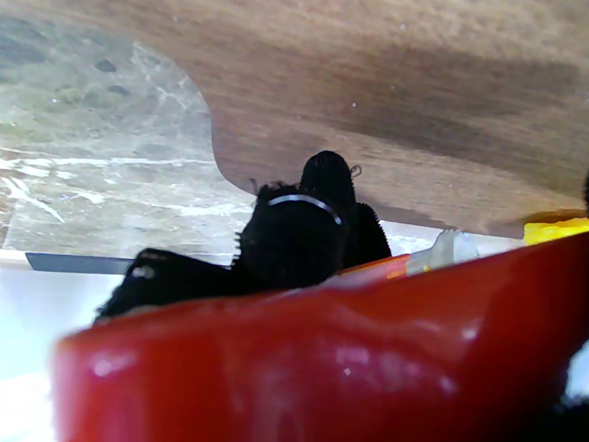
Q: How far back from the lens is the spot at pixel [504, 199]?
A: 18.9 centimetres
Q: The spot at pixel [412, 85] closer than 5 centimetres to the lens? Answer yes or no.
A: no
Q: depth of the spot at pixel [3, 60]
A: 12.5 centimetres
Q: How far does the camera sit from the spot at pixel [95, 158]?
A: 18.6 centimetres
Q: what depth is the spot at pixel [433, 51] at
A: 9.3 centimetres
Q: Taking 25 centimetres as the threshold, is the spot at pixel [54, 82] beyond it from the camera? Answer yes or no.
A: no
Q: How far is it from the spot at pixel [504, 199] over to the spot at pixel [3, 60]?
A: 21.6 centimetres
